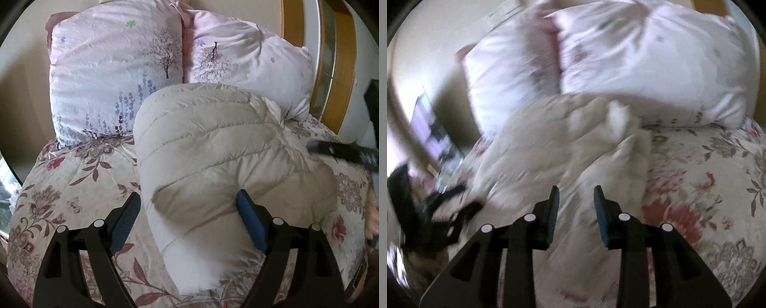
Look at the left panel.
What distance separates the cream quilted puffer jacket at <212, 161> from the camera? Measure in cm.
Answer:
13.4 centimetres
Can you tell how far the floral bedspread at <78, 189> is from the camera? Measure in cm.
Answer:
21.4 centimetres
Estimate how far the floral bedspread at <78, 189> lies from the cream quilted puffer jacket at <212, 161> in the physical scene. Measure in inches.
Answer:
10.0 inches
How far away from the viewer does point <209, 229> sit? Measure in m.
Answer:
0.094 metres
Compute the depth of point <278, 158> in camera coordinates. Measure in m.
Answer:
0.146 metres
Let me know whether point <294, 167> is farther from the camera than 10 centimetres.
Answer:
Yes
